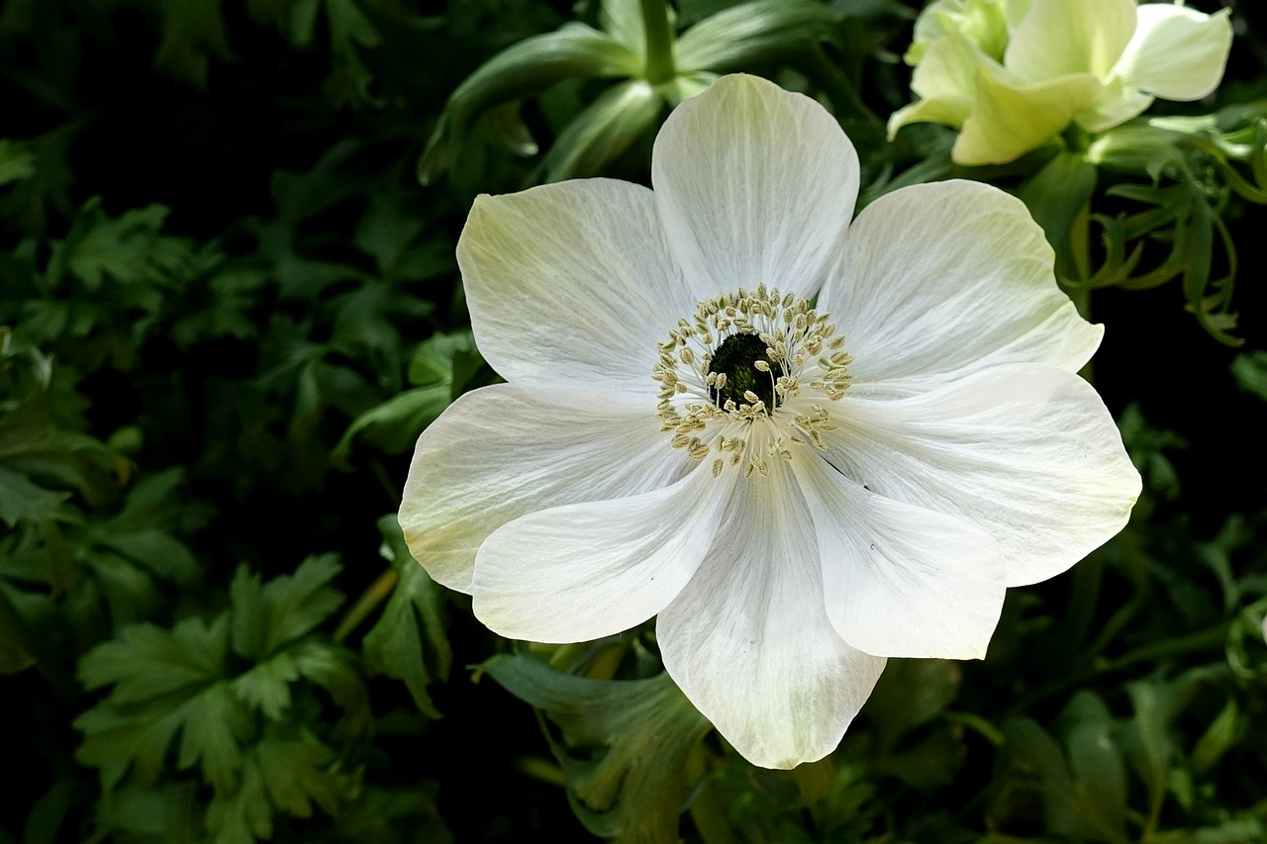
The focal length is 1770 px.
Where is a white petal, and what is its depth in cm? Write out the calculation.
Pixel: (1000, 461)
Opposite edges: (832, 419), (1136, 495)
Span in pixels = √((1136 - 832)² + (495 - 419)²) = 313 px
Actual span ≈ 3.2 cm
Depth = focal length · actual span / span in pixels = 1770 · 3.2 / 313 = 18.1 cm
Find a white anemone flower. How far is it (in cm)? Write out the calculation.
Pixel: (765, 421)
Opposite edges: (446, 411), (1116, 431)
Span in pixels = √((1116 - 446)² + (431 - 411)²) = 670 px
Actual span ≈ 7.1 cm
Depth = focal length · actual span / span in pixels = 1770 · 7.1 / 670 = 18.8 cm
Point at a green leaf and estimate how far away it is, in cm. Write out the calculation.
Pixel: (523, 81)
Opposite edges: (419, 160), (609, 36)
Span in pixels = √((609 - 419)² + (160 - 36)²) = 227 px
Actual span ≈ 2.9 cm
Depth = focal length · actual span / span in pixels = 1770 · 2.9 / 227 = 22.6 cm
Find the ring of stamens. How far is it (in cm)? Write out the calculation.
Pixel: (773, 357)
Opposite edges: (661, 421), (841, 337)
Span in pixels = √((841 - 661)² + (421 - 337)²) = 199 px
Actual span ≈ 2.2 cm
Depth = focal length · actual span / span in pixels = 1770 · 2.2 / 199 = 19.6 cm
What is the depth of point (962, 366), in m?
0.188
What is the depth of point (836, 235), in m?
0.190
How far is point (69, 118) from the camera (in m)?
0.294
